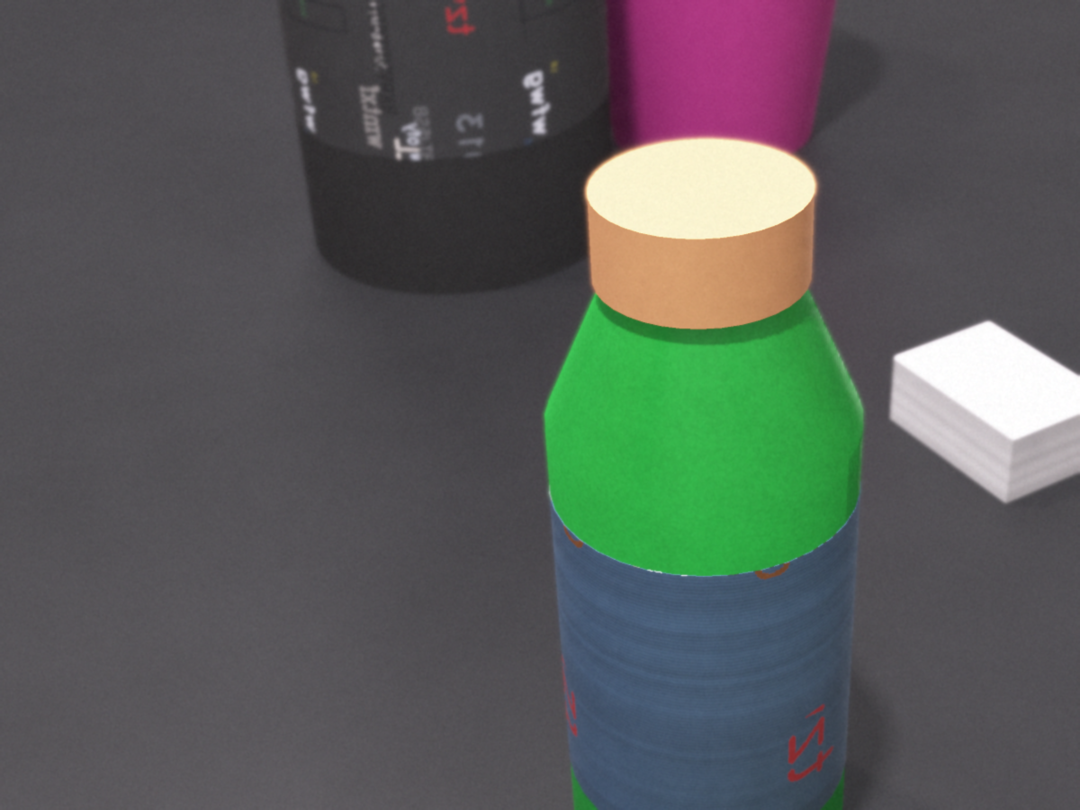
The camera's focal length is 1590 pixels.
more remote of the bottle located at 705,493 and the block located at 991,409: the block
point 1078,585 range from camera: 0.316 meters
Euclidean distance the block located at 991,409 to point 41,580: 0.205 meters
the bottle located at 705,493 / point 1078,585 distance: 0.137 meters
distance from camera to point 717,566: 0.216 meters
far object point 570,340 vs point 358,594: point 570,340
